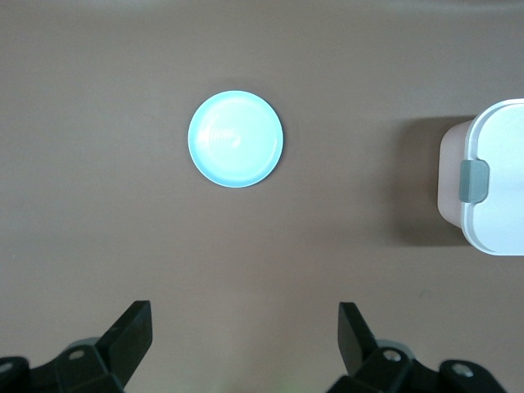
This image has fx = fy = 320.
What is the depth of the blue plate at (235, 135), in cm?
61.7
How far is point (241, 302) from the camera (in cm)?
68.1
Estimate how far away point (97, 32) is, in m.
0.61
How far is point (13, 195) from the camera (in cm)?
66.6
